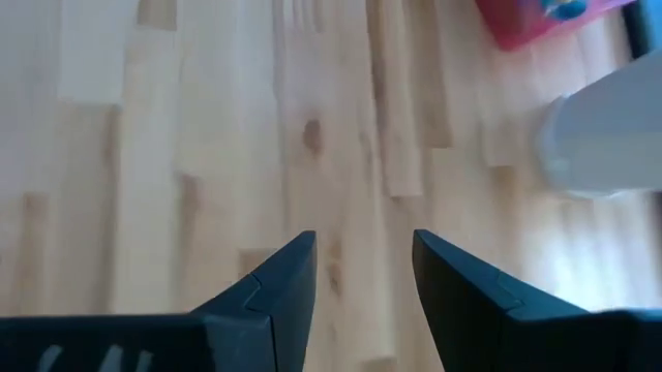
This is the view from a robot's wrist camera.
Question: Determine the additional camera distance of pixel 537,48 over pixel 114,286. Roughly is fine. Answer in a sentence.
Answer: The additional distance from the camera to pixel 537,48, beyond pixel 114,286, is 179 millimetres.

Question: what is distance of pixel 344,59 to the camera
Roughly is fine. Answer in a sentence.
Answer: In camera coordinates, pixel 344,59 has a depth of 332 millimetres.

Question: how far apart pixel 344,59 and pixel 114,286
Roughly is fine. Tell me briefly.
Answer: Straight-line distance, pixel 344,59 to pixel 114,286: 276 millimetres.

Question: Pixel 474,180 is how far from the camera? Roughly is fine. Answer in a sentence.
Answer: The distance from the camera to pixel 474,180 is 356 millimetres.

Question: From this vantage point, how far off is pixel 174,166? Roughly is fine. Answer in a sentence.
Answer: From where the picture was taken, pixel 174,166 is about 266 millimetres away.

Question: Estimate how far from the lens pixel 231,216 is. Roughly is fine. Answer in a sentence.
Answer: From where the picture was taken, pixel 231,216 is about 273 millimetres away.

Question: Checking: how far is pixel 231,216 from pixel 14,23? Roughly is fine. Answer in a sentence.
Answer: From pixel 231,216 to pixel 14,23 it is 213 millimetres.

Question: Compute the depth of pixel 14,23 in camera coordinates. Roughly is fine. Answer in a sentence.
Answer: Pixel 14,23 lies at roughly 248 millimetres from the camera.

